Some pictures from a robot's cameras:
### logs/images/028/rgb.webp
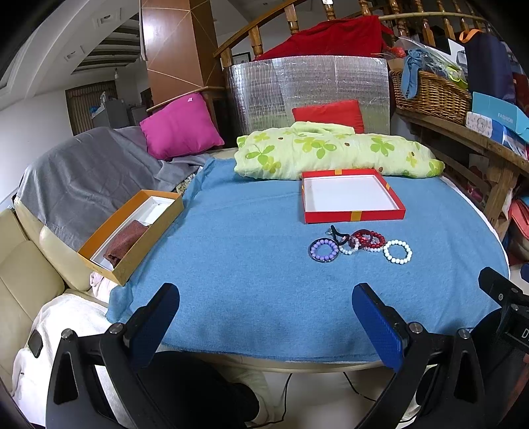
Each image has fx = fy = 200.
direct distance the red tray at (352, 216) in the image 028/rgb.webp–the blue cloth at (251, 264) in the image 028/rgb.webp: 25.1 centimetres
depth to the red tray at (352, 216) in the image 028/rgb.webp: 43.4 centimetres
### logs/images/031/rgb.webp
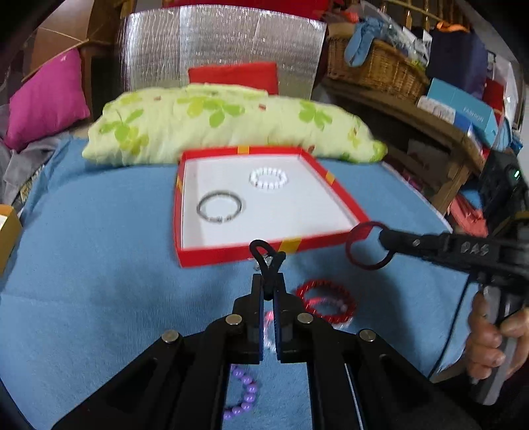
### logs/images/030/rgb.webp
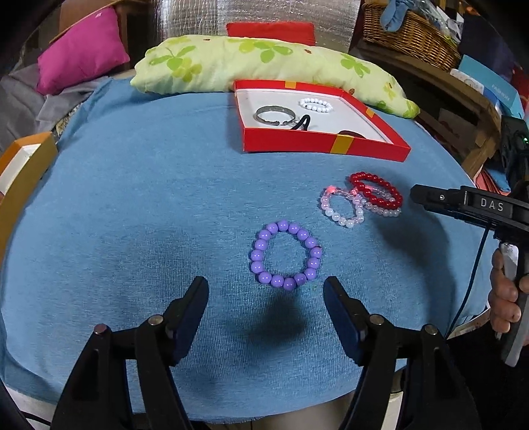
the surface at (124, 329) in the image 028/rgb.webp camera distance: 6.0 centimetres
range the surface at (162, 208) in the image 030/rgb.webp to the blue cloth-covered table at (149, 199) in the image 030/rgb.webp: 2.4 centimetres
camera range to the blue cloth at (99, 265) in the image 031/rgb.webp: 18.5 centimetres
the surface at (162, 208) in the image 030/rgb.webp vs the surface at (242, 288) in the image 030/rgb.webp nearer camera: the surface at (242, 288) in the image 030/rgb.webp
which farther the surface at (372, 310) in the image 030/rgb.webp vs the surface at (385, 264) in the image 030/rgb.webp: the surface at (385, 264) in the image 030/rgb.webp
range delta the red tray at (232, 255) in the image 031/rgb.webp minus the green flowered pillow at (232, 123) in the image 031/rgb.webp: -14.7 centimetres
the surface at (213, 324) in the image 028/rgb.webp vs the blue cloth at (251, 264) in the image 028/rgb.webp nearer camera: the surface at (213, 324) in the image 028/rgb.webp
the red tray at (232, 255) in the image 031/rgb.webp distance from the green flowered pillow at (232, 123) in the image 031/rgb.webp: 27.7 centimetres
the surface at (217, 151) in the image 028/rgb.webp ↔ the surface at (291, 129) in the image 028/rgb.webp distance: 38.8 centimetres
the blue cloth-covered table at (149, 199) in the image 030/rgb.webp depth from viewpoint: 17.2 centimetres
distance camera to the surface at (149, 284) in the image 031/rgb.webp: 18.4 centimetres
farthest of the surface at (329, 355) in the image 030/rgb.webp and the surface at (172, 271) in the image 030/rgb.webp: the surface at (172, 271) in the image 030/rgb.webp
